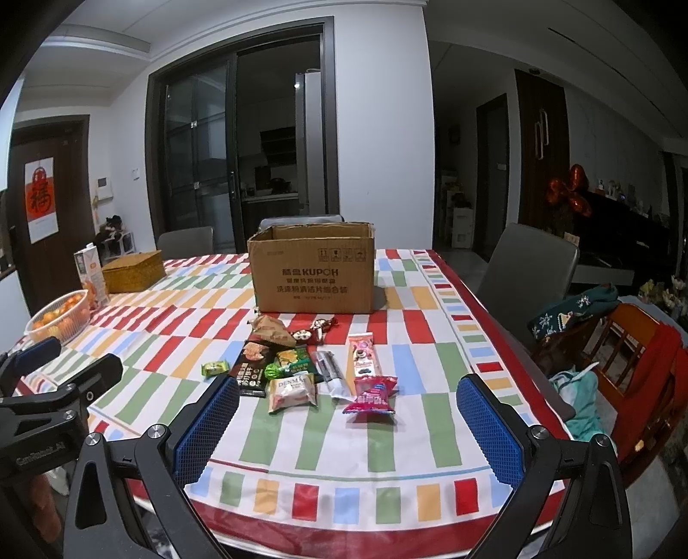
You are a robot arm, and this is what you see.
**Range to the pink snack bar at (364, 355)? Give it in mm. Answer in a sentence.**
The pink snack bar at (364, 355) is at a depth of 381 mm.

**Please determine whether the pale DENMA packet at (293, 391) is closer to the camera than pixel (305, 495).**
No.

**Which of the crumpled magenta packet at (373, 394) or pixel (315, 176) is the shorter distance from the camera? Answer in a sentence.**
The crumpled magenta packet at (373, 394) and pixel (315, 176) differ in depth, and the closer of them is the crumpled magenta packet at (373, 394).

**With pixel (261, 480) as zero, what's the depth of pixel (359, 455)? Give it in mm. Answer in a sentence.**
Along the depth axis, pixel (359, 455) lies beyond pixel (261, 480) by 33 mm.

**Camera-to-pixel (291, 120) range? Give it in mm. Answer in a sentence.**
From the lens, pixel (291, 120) is about 3121 mm away.

